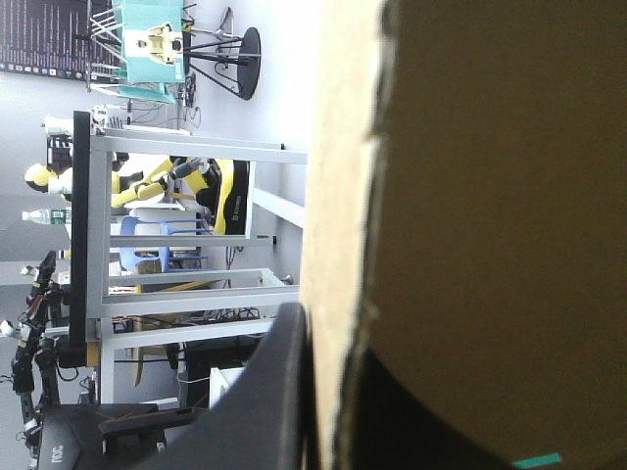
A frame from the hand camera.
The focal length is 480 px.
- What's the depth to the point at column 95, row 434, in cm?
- 133.2 centimetres
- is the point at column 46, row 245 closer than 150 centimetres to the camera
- no
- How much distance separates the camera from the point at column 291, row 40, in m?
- 2.487 metres
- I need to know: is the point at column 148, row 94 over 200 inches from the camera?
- no
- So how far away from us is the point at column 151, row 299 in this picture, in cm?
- 152.5 centimetres
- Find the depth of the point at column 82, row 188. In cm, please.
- 132.7 centimetres
